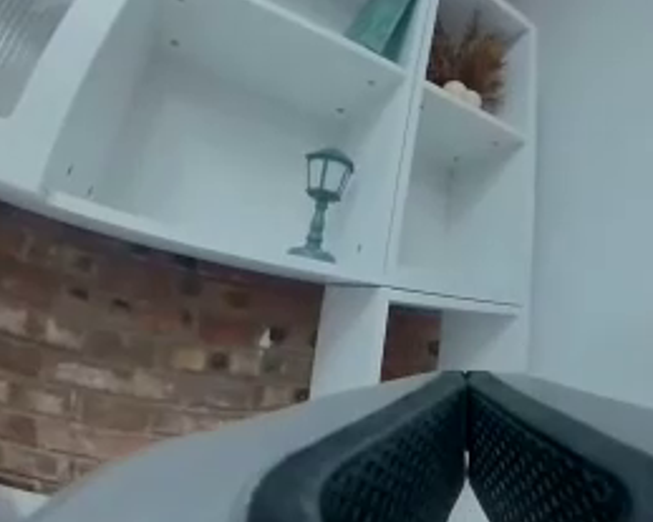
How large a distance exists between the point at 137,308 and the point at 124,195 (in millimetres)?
197

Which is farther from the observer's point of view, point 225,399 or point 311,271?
point 225,399

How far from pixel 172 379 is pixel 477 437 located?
713mm

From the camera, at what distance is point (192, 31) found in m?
0.554

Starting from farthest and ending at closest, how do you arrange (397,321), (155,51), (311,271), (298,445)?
(397,321) → (155,51) → (311,271) → (298,445)

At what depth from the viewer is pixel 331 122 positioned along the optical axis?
74.8cm

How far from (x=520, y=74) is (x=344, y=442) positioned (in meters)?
0.847

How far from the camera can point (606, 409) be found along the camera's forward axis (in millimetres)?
75

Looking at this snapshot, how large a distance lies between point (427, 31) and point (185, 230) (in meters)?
0.493

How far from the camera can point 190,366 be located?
728 mm

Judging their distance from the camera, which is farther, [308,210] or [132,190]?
[308,210]

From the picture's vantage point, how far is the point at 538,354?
2.565ft

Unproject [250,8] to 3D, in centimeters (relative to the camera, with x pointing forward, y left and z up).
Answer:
(47.4, 12.5, 33.7)

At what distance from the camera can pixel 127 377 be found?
68.9 centimetres

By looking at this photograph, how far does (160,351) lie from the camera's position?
71.1 centimetres

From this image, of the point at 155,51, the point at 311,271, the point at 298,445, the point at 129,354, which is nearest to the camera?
the point at 298,445

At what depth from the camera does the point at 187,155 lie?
26.18 inches

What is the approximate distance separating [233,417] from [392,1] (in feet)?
2.626

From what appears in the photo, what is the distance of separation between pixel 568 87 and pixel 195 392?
110.2cm

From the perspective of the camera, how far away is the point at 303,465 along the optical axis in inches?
2.81

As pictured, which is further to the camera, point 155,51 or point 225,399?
point 225,399

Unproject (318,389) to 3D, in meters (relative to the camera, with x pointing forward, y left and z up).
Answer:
(0.672, 0.018, -0.219)

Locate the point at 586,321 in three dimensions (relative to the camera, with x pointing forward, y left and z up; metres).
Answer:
(0.676, -0.525, -0.150)
